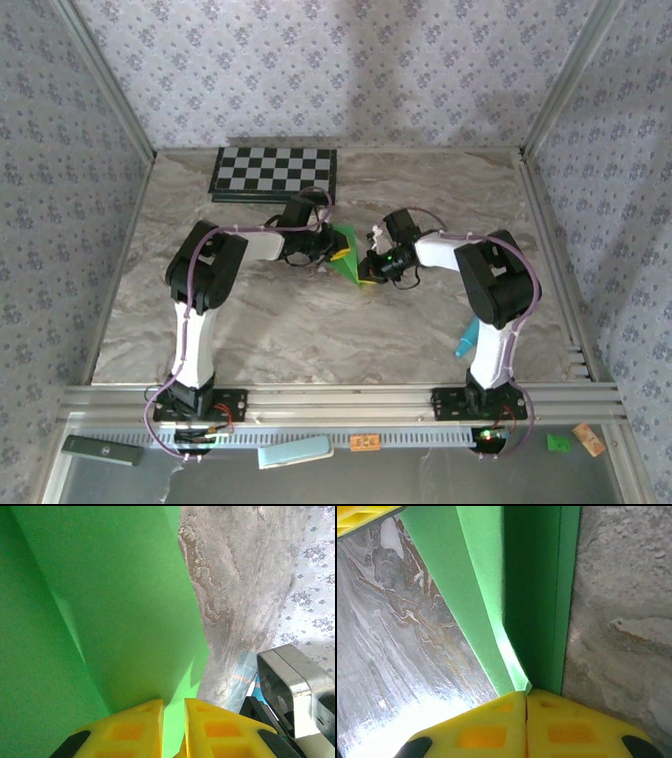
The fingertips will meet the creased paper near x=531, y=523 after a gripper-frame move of 0 inches right, 2 inches up and 0 inches forward.
